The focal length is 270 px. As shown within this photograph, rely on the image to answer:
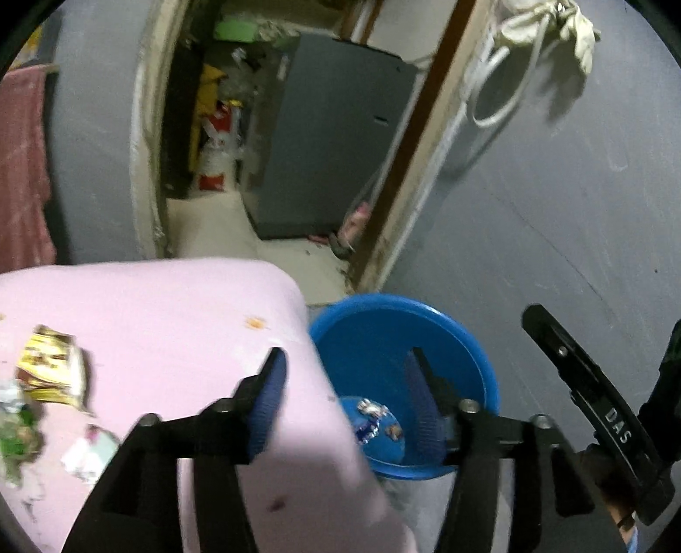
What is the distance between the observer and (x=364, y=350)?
1.466ft

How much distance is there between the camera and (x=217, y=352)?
161 millimetres

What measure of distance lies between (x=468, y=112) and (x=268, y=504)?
0.709 metres

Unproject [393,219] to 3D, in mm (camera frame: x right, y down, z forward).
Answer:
(167, -178, 818)

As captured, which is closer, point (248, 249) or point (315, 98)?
point (315, 98)

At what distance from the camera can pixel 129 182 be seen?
415 mm

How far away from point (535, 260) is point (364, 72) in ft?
2.689

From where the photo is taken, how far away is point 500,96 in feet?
1.722

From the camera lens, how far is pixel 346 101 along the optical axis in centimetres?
81.1

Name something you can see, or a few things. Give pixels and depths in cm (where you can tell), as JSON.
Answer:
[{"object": "yellow wrapper", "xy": [52, 368]}, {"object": "blue tub", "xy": [469, 340], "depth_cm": 36.5}, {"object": "pink cover", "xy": [168, 314], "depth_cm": 17.1}]

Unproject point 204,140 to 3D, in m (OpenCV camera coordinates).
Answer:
(-0.722, -0.724, 1.158)

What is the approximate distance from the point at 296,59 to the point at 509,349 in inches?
41.82

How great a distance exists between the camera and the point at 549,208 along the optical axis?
0.478 meters

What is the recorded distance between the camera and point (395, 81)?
0.818m

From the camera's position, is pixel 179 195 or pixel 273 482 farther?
pixel 179 195

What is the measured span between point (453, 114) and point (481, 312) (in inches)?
22.05

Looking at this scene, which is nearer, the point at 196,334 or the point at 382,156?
the point at 196,334

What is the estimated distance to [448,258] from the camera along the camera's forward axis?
2.589 ft
